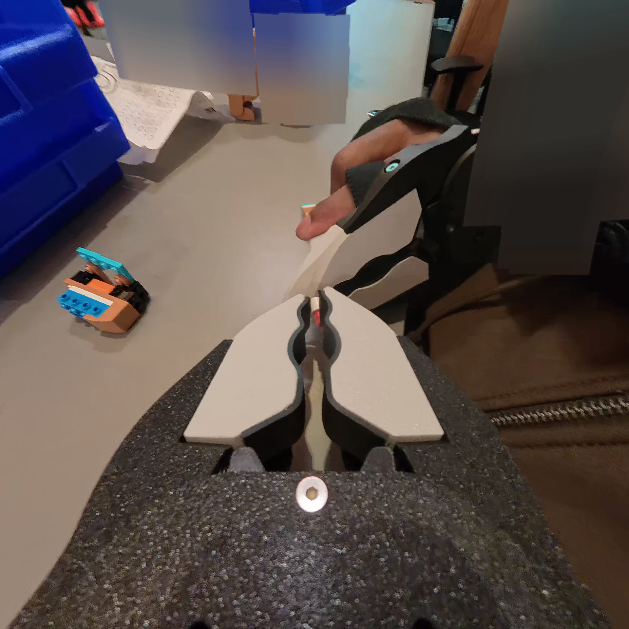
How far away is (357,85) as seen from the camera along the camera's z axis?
1.851ft

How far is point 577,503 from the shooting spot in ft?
0.304

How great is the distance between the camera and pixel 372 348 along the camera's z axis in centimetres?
9.0

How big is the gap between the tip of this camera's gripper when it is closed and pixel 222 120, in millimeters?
323

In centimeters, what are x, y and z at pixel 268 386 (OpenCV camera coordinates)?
(-1.3, 2.1, 7.6)

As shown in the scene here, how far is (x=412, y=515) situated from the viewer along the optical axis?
4.7cm

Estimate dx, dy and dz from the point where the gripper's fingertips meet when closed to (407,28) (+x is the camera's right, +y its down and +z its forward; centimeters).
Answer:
(29.4, -88.8, 68.6)

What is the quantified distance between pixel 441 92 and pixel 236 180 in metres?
1.496

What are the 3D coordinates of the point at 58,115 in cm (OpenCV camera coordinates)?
(-17.6, -13.7, 18.1)

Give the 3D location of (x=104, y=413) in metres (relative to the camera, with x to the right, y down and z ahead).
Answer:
(-0.121, 0.057, 0.152)

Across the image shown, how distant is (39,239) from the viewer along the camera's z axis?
0.660 feet

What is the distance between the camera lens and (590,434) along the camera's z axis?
0.098 metres

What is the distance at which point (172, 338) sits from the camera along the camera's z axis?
0.179m

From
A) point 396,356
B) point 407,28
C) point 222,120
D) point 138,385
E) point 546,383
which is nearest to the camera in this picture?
point 396,356

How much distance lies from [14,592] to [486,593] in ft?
0.621

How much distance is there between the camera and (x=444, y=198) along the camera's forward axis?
0.448ft

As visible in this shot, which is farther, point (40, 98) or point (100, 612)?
point (40, 98)

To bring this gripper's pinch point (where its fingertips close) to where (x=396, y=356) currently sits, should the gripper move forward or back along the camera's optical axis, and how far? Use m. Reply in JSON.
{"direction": "back", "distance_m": 0.057}

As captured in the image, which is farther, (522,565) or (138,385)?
(138,385)

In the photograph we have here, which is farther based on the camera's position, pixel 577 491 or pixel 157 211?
pixel 157 211

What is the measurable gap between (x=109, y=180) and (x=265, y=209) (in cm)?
14.6

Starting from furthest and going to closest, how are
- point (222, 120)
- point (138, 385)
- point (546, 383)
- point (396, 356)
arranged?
1. point (222, 120)
2. point (138, 385)
3. point (546, 383)
4. point (396, 356)

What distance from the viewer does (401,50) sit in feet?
2.340

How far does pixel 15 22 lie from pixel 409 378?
1.096 feet

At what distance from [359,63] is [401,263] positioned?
747 mm

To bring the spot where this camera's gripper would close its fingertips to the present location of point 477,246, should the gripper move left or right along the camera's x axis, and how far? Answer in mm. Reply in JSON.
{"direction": "right", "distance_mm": 102}

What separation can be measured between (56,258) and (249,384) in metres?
0.232
